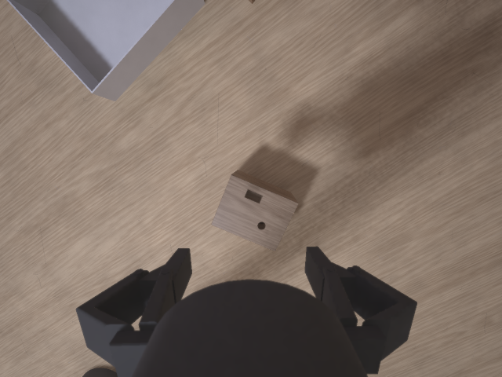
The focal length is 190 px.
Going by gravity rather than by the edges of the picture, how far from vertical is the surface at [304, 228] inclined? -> 90 deg.
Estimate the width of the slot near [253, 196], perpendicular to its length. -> 0.4 in.
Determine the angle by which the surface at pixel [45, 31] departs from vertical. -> 0 deg.
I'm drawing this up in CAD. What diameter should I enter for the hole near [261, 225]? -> 0.4 in.
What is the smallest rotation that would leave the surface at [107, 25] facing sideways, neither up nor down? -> 90 deg.
